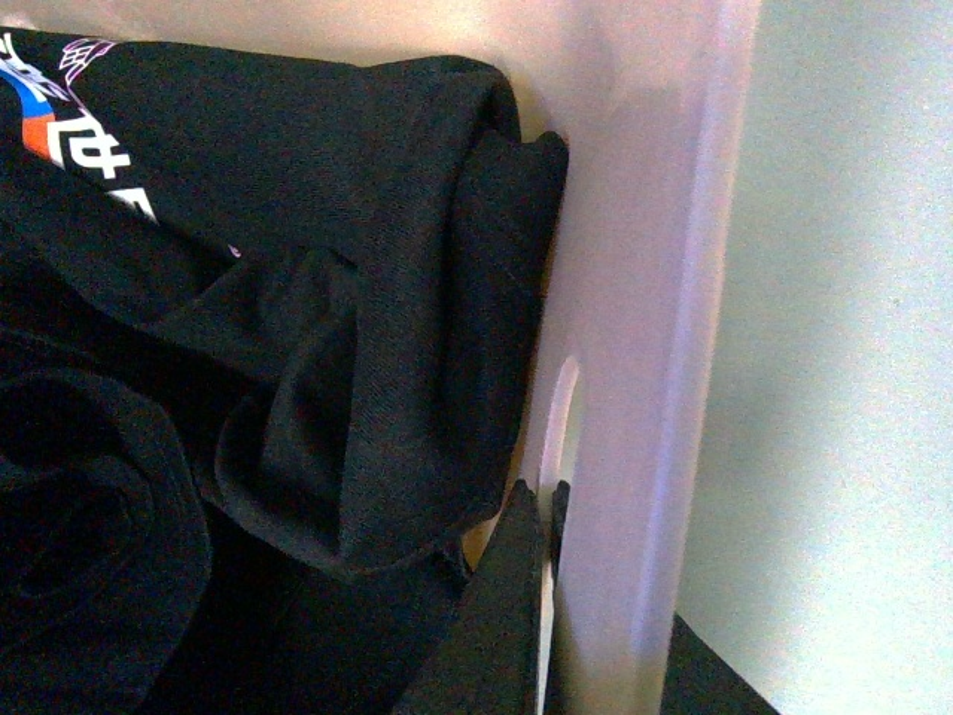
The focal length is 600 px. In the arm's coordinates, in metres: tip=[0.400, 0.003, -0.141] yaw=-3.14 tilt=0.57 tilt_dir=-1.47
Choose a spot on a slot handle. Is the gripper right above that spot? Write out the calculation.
Slot handle: at (559, 419)
Where the gripper would land: (521, 479)
Error right in the image ≈ 0.005 m
Error up in the image ≈ 0.014 m
Image right, in the arm's axes = (cos(yaw), sin(yaw)) = (cos(-3.14), sin(-3.14)) = (-1.000, -0.002)
Image up, in the arm's axes = (-sin(yaw), cos(yaw)) = (0.002, -1.000)
Move = error right * image right + error up * image up = 0.005 * (-1.000, -0.002) + 0.014 * (0.002, -1.000) = (-0.005, -0.014) m
Goal = tip + move = (0.400, 0.003) + (-0.005, -0.014) = (0.395, -0.011) m
Distance to move = sqrt((-0.005)^2 + (-0.014)^2) = 0.015 m
Lined up (within 0.02 m)? 0.015 < 0.02, so yes
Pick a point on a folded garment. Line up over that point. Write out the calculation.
Folded garment: at (225, 298)
Where the gripper would land: (521, 479)
Error right in the image ≈ -0.106 m
Error up in the image ≈ 0.049 m
Image right, in the arm's axes = (cos(yaw), sin(yaw)) = (cos(-3.14), sin(-3.14)) = (-1.000, -0.002)
Image up, in the arm's axes = (-sin(yaw), cos(yaw)) = (0.002, -1.000)
Move = error right * image right + error up * image up = -0.106 * (-1.000, -0.002) + 0.049 * (0.002, -1.000) = (0.106, -0.049) m
Goal = tip + move = (0.400, 0.003) + (0.106, -0.049) = (0.506, -0.046) m
Distance to move = sqrt(0.106^2 + (-0.049)^2) = 0.117 m
Already lined up (within 0.02 m)? 0.117 >= 0.02, so no
